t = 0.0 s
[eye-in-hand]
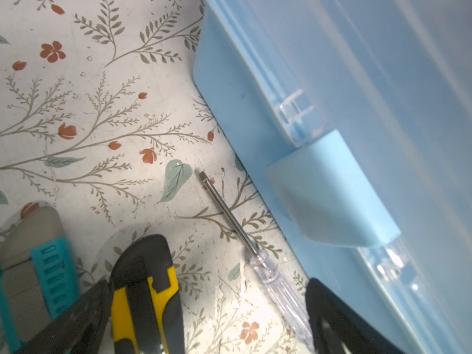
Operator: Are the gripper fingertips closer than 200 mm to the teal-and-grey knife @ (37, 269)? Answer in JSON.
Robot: {"answer": true}
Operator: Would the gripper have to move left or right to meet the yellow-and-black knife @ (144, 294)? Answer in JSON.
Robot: {"answer": "left"}
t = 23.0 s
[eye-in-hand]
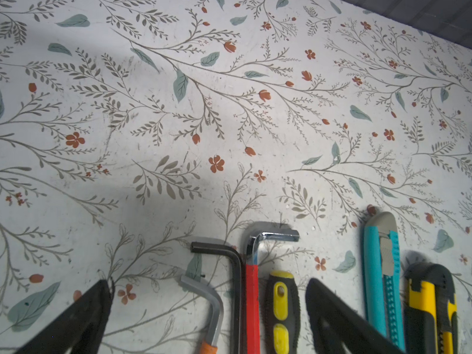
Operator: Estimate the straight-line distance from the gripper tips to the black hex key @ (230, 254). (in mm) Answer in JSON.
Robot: {"answer_mm": 74}
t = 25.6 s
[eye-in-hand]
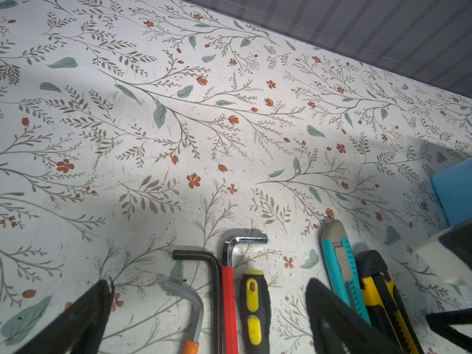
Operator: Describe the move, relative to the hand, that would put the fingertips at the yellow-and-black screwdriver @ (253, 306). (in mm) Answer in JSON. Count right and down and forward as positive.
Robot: {"right_mm": 39, "down_mm": 77, "forward_mm": 42}
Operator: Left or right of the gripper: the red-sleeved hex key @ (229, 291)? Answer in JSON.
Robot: {"answer": "right"}
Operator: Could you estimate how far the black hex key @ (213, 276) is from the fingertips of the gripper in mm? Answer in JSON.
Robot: {"answer_mm": 97}
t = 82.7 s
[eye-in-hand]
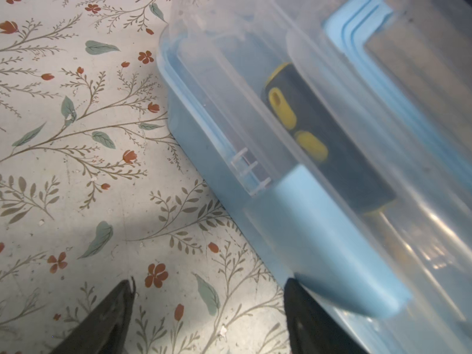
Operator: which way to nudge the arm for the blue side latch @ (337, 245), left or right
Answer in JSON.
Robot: {"answer": "right"}
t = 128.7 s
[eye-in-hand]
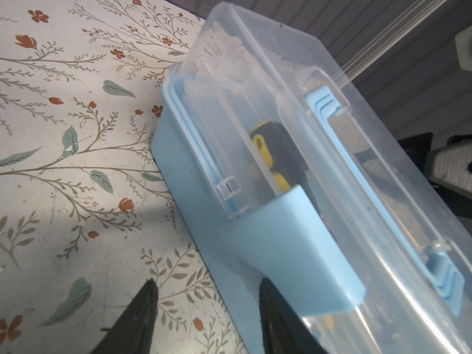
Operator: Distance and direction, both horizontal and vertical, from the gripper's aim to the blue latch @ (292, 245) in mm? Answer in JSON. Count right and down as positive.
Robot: {"right_mm": 37, "down_mm": -24}
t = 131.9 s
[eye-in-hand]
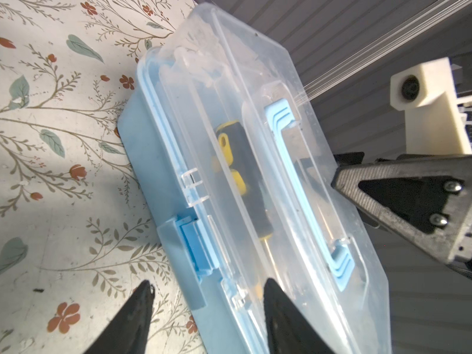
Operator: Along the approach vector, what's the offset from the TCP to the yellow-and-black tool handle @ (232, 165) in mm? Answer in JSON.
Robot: {"answer_mm": 53}
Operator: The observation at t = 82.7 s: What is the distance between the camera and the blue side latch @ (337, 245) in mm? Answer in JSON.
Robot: {"answer_mm": 64}
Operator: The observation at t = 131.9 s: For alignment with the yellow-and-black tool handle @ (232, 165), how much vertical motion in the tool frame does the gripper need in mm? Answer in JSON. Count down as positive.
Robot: {"down_mm": -38}
